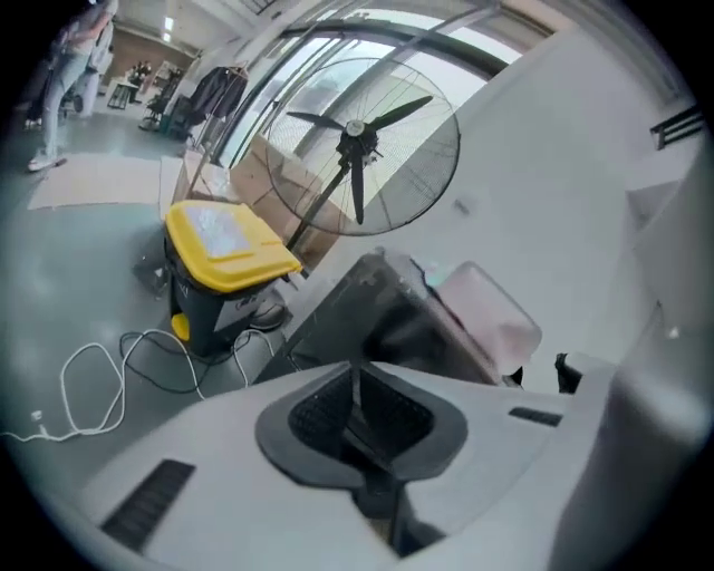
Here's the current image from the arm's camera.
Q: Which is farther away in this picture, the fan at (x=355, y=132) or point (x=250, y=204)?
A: point (x=250, y=204)
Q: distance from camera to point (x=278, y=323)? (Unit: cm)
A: ~99.3 cm
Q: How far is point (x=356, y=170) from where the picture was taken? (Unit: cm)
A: ~56.1 cm
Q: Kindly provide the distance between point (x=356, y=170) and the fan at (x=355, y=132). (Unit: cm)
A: ~13.7 cm
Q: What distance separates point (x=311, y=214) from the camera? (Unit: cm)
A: ~70.7 cm
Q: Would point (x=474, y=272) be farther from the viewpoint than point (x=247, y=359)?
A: no
